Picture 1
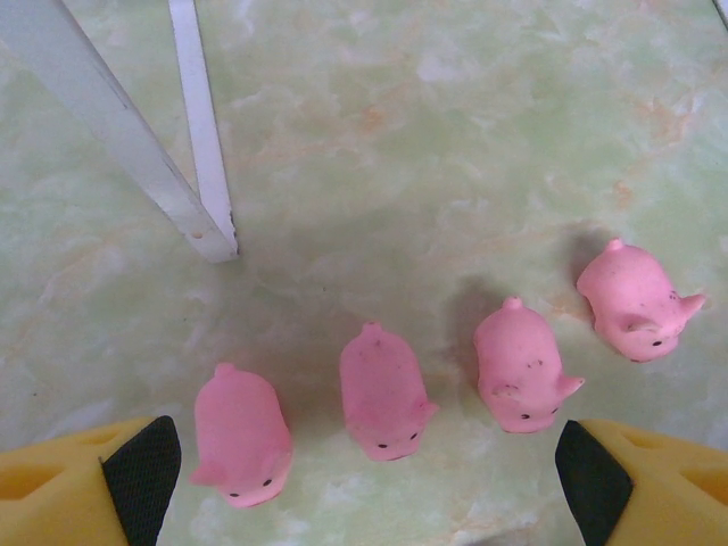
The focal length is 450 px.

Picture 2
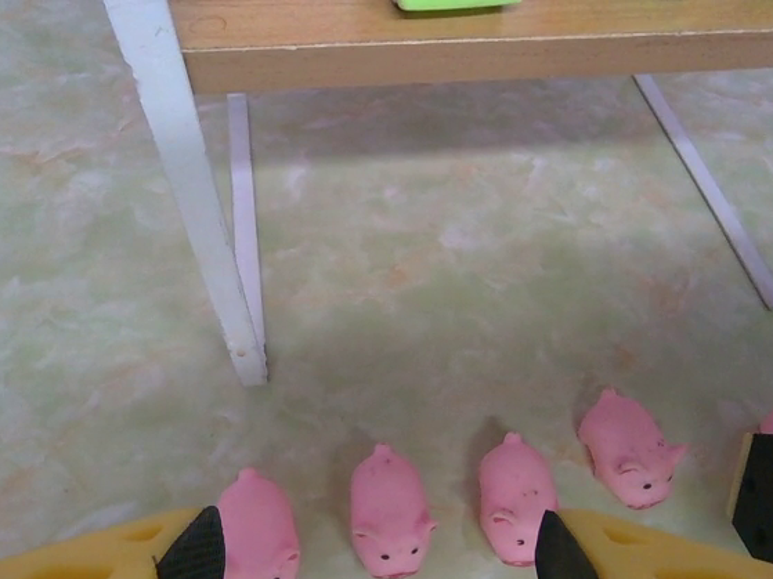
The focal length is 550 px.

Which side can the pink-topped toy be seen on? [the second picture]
left
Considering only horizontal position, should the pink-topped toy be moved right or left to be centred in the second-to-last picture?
left
